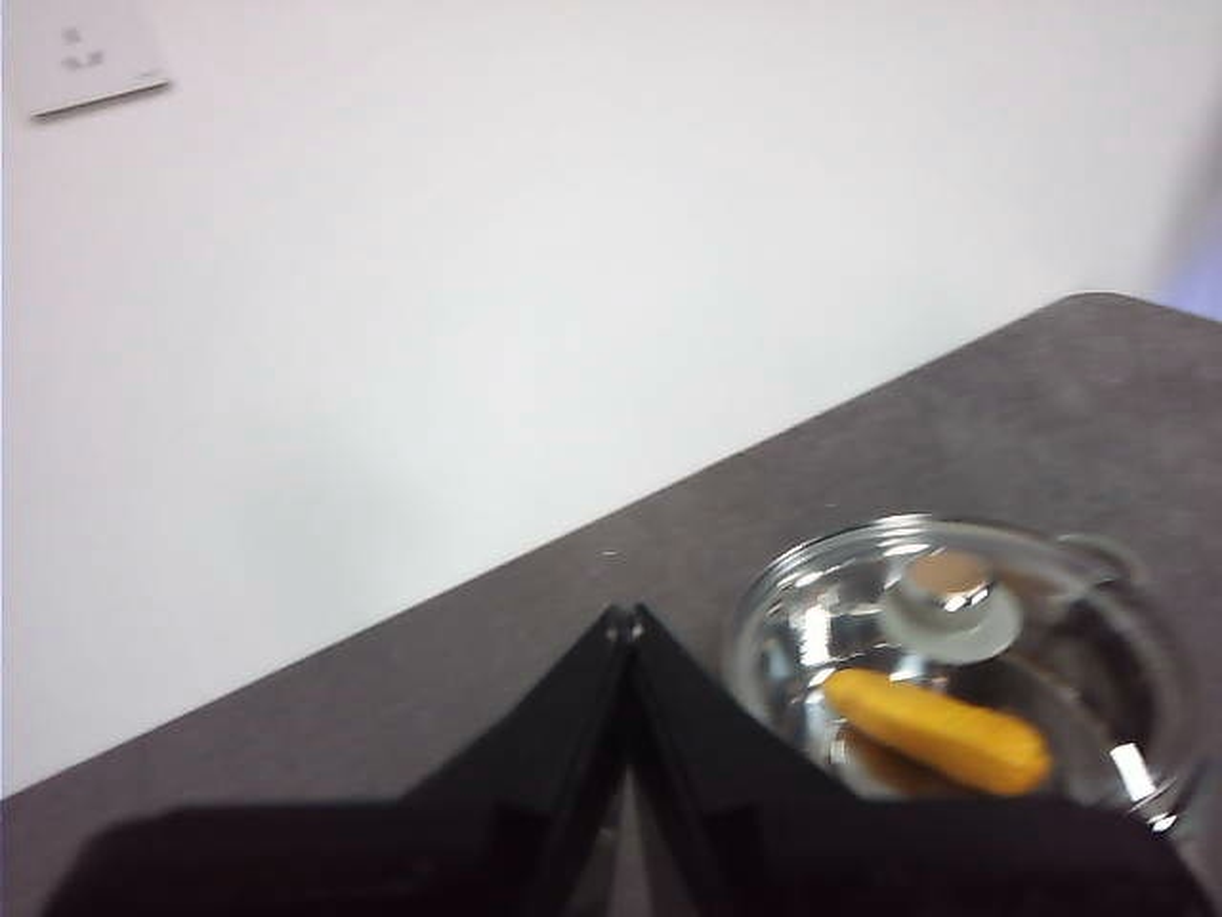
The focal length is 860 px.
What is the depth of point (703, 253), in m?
0.817
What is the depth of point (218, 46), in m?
0.561
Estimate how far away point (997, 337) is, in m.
1.052
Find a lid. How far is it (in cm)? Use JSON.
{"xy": [930, 591], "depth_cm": 44.7}
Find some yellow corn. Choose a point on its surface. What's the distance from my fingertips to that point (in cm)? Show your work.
Where the fingertips would meet: at (624, 635), depth ≈ 13.3 cm
Yellow corn: at (986, 749), depth ≈ 48.3 cm
Ahead = object depth - fingertip depth = 48.3 - 13.3 = 35.0 cm
Right of the fingertips ≈ 20.0 cm
Down from the fingertips ≈ 13.4 cm
Straight-line distance = √(ahead² + right² + down²) = √(35.0² + 20.0² + 13.4²) = 42.5 cm
